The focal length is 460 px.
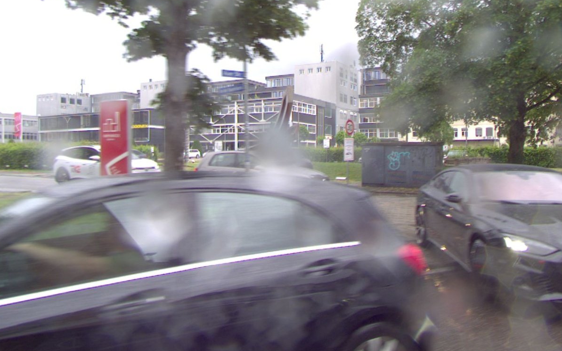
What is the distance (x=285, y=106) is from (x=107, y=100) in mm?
17819

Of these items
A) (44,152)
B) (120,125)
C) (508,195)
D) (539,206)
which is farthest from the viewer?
(44,152)

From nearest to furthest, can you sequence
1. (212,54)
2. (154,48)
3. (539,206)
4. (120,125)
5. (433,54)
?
(539,206) → (154,48) → (212,54) → (120,125) → (433,54)

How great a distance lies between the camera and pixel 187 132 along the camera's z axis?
23.9 feet

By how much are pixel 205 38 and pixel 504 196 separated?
5.34m

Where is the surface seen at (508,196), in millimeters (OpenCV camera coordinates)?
(2657, 233, 5508)

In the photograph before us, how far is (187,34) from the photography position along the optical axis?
675 cm

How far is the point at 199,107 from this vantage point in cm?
694

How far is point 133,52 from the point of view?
7738 mm

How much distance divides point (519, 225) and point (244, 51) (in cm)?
528

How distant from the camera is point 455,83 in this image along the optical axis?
781 inches

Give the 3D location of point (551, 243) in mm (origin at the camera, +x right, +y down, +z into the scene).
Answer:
(2554, 616, 4480)

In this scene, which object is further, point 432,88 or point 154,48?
point 432,88

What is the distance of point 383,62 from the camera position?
24.6 meters

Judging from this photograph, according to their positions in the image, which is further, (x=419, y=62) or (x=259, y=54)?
(x=419, y=62)

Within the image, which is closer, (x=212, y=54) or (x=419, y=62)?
(x=212, y=54)

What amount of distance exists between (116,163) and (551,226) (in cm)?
991

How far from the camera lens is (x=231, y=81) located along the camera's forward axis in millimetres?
10974

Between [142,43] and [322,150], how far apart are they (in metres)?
41.5

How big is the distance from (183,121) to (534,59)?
16.6m

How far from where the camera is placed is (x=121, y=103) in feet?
38.0

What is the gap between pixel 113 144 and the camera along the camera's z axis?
1169cm

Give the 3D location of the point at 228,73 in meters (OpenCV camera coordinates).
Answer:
(-1.24, -2.28, 10.64)
